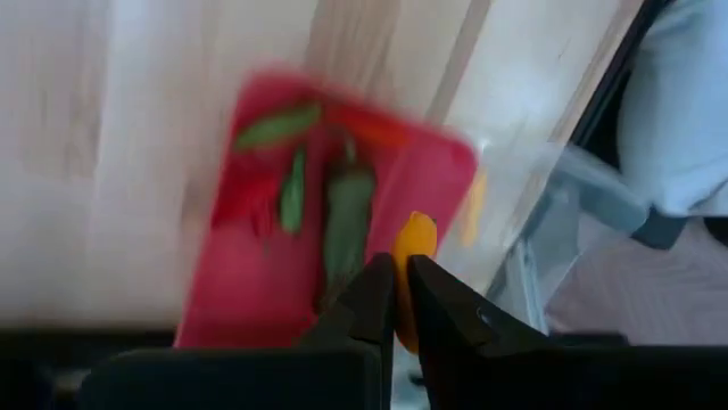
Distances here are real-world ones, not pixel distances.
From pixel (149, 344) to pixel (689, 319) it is 183 centimeters.
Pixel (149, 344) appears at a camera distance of 23 centimeters.
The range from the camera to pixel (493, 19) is 24 centimeters.
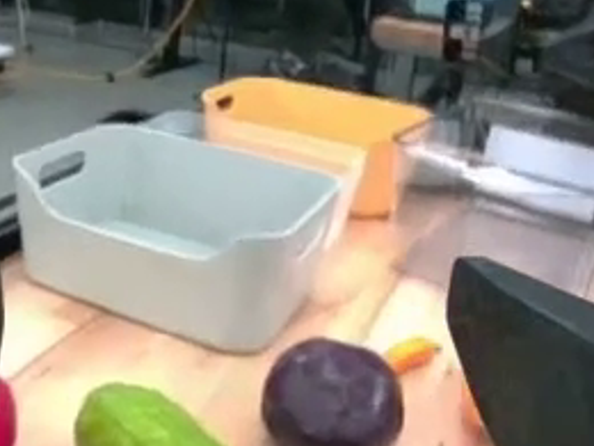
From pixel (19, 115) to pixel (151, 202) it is 336 centimeters.
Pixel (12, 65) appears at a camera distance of 450 centimeters.
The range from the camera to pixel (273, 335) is 46 centimeters.
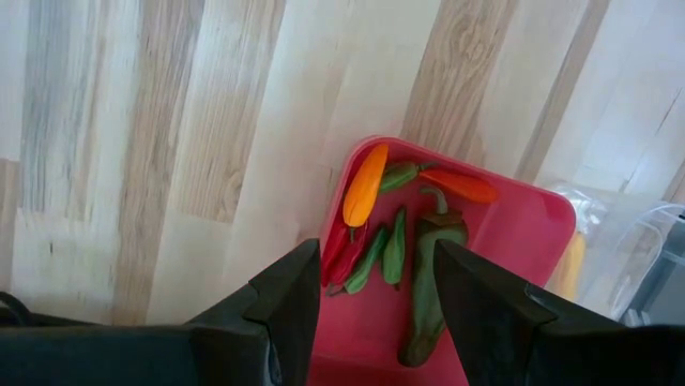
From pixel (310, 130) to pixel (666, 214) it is 28 centimeters.
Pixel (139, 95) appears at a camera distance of 21 centimeters.
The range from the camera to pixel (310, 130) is 22 centimeters.
